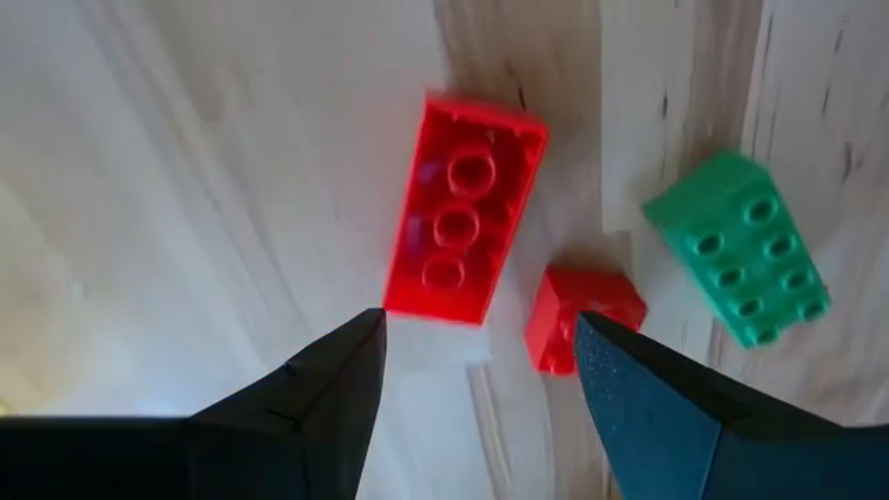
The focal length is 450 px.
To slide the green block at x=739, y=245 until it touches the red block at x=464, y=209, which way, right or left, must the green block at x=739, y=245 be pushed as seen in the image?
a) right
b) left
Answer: b) left
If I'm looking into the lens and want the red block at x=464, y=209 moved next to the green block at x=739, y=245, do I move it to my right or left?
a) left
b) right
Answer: a) left
